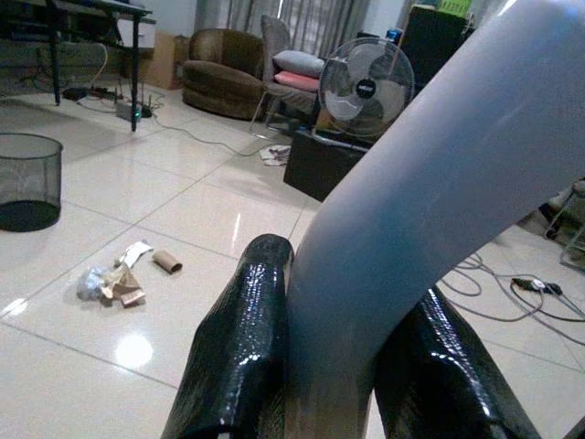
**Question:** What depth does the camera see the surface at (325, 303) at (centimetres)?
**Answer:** 6.3 cm

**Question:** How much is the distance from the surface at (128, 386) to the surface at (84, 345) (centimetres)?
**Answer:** 14.8 cm

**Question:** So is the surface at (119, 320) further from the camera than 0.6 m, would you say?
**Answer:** yes

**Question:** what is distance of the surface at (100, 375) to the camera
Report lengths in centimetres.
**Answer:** 75.6 cm

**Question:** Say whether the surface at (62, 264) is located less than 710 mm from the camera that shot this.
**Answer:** no

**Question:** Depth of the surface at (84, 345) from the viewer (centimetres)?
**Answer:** 80.8 cm

